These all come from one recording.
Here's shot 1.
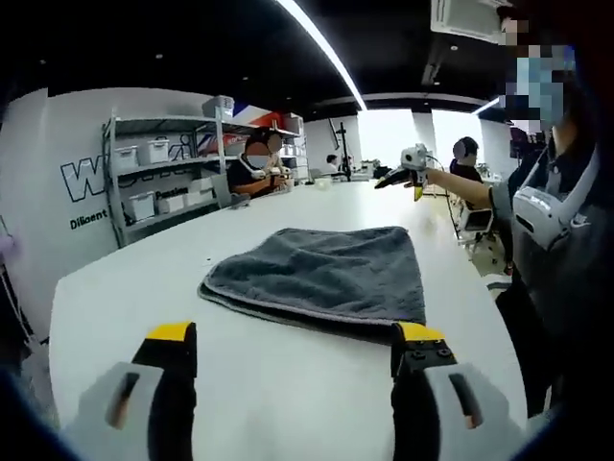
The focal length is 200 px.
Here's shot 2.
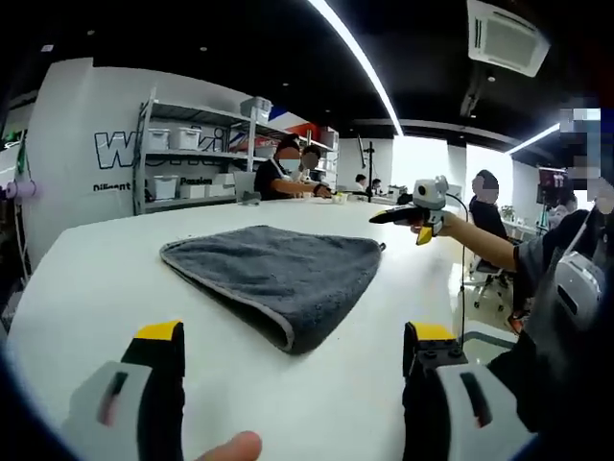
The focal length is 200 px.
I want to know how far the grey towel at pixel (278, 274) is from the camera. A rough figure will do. 0.3 metres from the camera.
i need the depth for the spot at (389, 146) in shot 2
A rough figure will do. Roughly 6.1 metres from the viewpoint.
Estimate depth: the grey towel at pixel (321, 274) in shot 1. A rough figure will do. It's about 0.3 metres away.
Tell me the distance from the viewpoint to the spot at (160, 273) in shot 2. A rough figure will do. Depth: 0.3 metres.
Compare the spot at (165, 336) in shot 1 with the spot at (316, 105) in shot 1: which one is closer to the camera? Pretty sure it's the spot at (165, 336) in shot 1.
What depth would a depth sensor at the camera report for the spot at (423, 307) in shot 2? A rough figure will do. The depth is 0.2 metres.
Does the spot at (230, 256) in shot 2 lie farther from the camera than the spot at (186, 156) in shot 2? No
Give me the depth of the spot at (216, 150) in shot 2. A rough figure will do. The spot at (216, 150) in shot 2 sits about 3.0 metres away.
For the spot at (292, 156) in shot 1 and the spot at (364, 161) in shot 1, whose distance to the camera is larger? The farther one is the spot at (292, 156) in shot 1.
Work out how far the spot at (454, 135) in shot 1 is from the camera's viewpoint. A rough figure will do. Depth: 4.8 metres.
